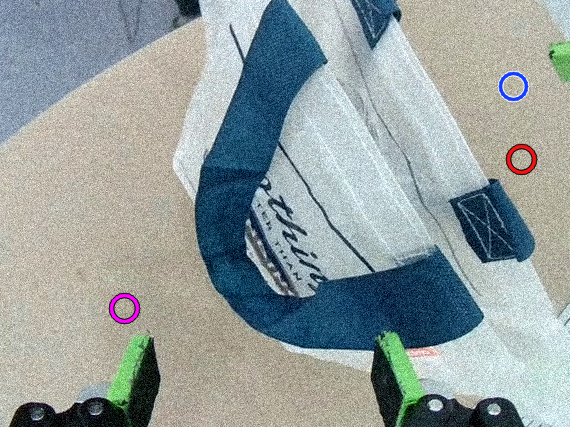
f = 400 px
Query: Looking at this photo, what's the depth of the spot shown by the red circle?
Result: 0.502 m.
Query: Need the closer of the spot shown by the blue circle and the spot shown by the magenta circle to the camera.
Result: The spot shown by the magenta circle.
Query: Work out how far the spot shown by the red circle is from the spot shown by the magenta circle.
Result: 0.554 m.
